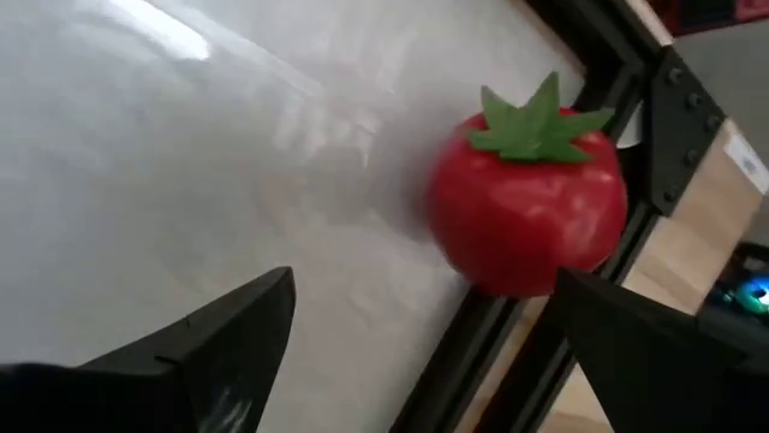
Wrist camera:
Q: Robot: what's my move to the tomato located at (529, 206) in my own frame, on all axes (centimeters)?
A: 3.2 centimetres right, 1.8 centimetres up and 1.6 centimetres forward
